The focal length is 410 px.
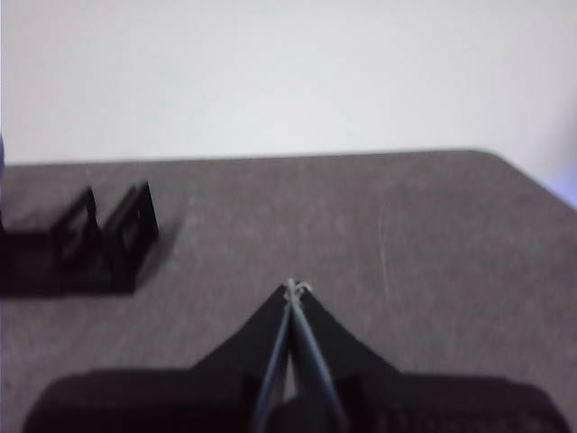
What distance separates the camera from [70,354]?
0.35 m

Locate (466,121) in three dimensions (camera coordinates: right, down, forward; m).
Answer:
(0.321, -0.176, 0.767)

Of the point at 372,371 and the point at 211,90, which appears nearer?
the point at 372,371

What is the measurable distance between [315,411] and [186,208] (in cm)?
53.1

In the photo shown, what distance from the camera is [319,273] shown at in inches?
17.59

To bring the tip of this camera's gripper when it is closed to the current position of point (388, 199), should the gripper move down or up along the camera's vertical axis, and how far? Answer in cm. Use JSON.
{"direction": "up", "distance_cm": 4.9}

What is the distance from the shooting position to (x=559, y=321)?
37.5cm

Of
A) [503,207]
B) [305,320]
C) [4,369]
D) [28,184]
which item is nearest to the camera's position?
[305,320]

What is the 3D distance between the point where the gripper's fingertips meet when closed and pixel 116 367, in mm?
268

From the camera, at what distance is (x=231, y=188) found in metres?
0.65

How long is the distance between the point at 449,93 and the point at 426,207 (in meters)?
0.28

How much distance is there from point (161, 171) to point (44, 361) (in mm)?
429

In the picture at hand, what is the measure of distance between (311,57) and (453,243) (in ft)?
1.33

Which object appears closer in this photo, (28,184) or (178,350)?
(178,350)

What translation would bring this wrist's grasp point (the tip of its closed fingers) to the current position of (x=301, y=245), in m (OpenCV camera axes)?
(0.007, 0.012, 0.363)

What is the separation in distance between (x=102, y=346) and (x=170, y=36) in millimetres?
521

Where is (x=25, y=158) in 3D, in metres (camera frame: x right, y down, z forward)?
(-0.501, -0.106, 0.758)

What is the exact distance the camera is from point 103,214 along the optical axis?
578 mm

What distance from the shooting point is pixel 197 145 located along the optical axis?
0.76 metres

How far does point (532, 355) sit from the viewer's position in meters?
0.34

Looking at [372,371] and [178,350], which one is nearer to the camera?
[372,371]

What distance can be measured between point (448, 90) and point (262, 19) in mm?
351

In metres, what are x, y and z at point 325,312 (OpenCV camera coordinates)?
(0.008, 0.026, 0.109)

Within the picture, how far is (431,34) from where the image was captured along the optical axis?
2.276 feet

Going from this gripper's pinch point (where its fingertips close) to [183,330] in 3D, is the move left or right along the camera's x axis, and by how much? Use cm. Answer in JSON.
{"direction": "left", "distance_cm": 10.2}

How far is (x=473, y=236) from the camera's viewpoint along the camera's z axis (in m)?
0.51

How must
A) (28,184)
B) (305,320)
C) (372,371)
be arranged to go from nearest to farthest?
(372,371) < (305,320) < (28,184)
